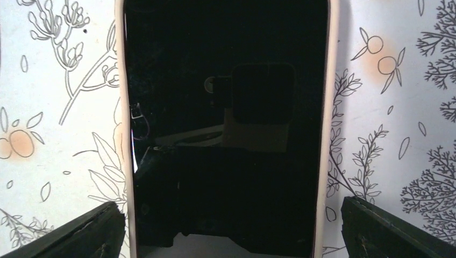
Input: I need to know whether the phone at column 227, row 73 is less than 25 mm from the hand's fingertips. (Y/N)
Output: N.
